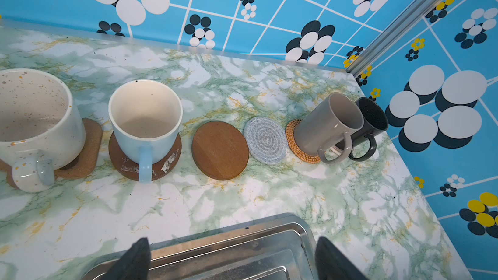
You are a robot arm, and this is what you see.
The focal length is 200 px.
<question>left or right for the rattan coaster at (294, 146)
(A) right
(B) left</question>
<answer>(A)</answer>
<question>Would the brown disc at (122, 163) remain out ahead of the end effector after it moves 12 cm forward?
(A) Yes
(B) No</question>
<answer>(A)</answer>
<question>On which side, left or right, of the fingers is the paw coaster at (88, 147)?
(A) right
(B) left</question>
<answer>(B)</answer>
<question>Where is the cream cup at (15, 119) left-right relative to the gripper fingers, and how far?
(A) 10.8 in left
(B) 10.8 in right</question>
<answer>(A)</answer>
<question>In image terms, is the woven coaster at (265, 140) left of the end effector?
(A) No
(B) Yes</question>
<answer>(A)</answer>
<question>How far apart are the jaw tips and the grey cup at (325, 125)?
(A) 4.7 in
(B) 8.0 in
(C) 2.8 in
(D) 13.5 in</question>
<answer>(D)</answer>
